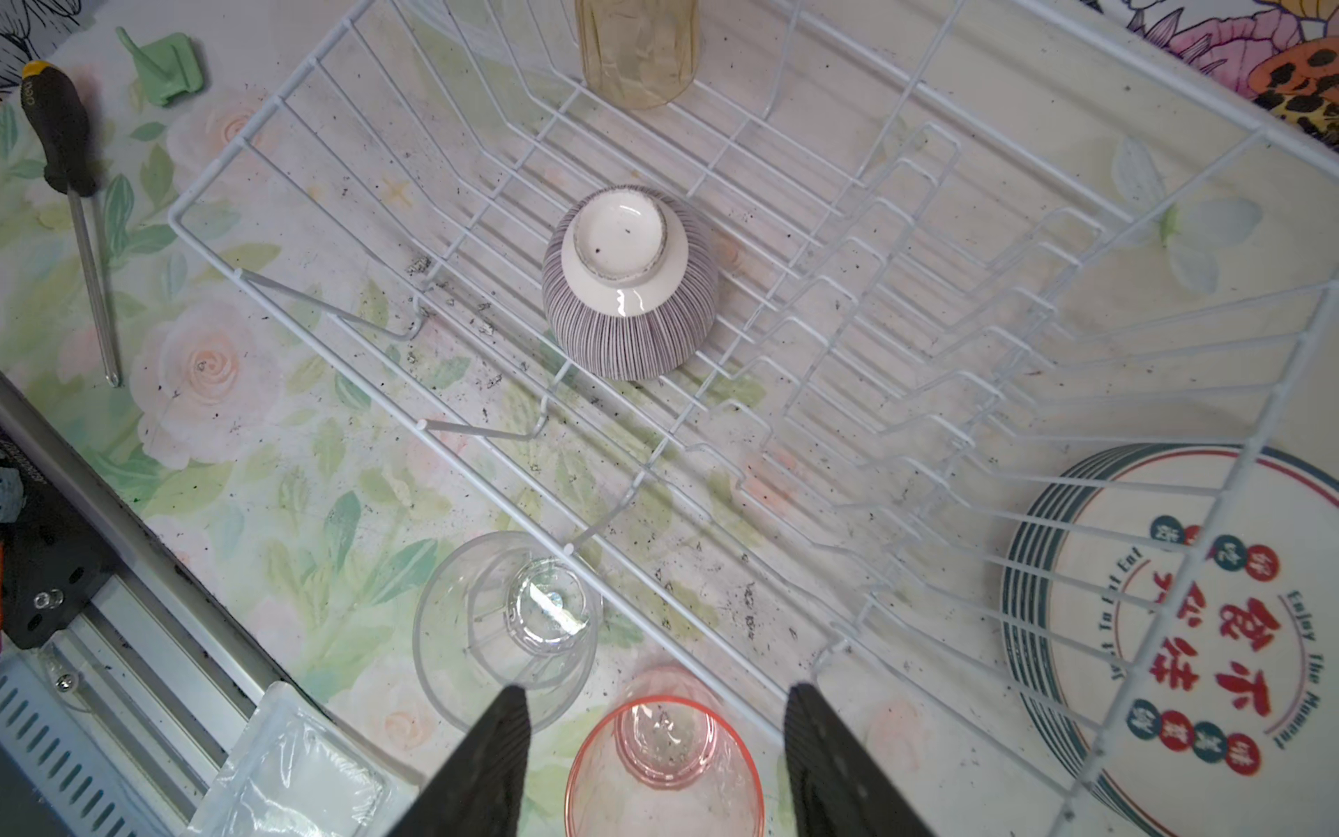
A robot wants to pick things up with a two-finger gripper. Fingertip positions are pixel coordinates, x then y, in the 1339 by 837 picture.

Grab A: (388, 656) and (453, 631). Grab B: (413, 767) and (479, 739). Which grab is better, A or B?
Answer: A

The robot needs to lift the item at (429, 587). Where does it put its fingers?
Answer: [[395, 653], [444, 642]]

